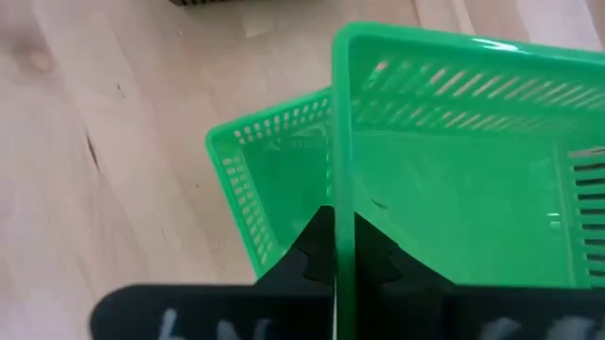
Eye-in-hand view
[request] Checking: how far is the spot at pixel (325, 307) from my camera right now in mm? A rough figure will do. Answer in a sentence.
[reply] I'd estimate 34mm.
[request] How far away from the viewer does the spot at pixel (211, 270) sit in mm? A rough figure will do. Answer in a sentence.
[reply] Its depth is about 247mm.
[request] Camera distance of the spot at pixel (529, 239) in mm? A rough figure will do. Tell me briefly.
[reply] 170mm or so.
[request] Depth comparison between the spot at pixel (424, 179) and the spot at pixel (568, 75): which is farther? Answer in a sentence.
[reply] The spot at pixel (424, 179) is further away.
